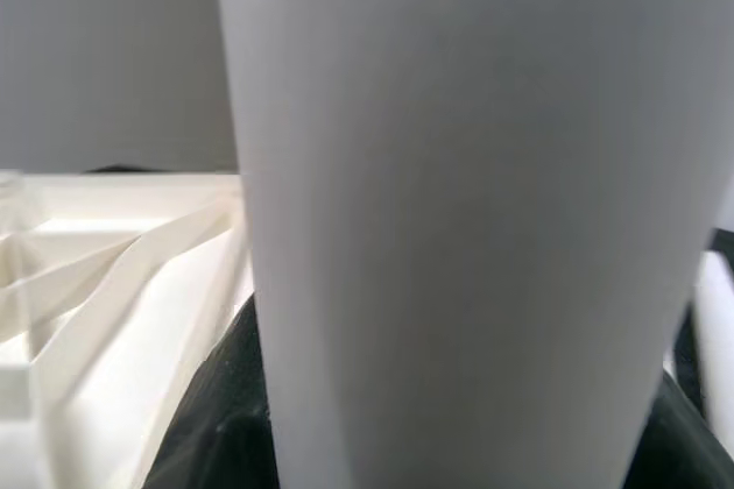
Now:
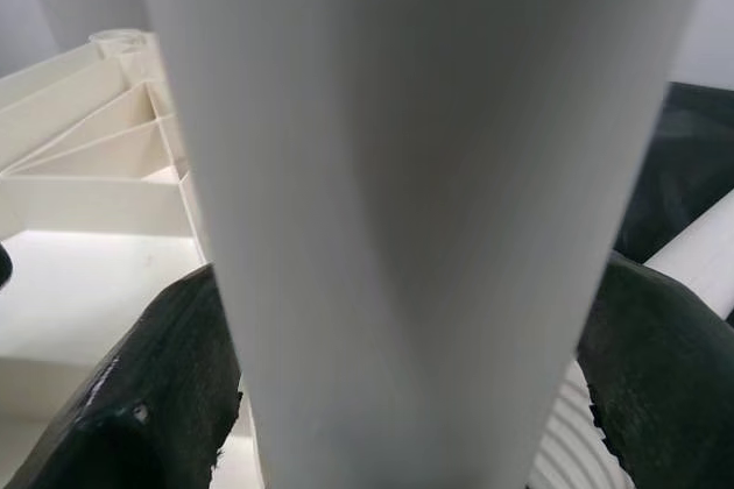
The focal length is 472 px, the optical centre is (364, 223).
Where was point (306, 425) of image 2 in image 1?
out of view
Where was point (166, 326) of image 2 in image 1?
on the gripper
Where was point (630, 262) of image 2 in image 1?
on the gripper
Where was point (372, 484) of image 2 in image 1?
out of view
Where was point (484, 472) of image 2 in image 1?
out of view
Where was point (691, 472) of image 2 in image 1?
out of view
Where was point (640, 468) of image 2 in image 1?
on the gripper
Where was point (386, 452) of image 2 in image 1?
out of view
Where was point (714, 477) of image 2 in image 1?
out of view
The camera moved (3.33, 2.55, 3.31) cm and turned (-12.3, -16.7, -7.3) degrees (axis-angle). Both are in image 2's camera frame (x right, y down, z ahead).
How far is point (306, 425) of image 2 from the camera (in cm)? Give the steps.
Same point in image 1: out of view, so can't triangulate
Estimated depth ≈ 6.4 cm
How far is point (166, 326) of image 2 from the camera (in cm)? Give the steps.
Same point in image 1: it moves with the camera, so can't triangulate
Estimated depth ≈ 6.5 cm
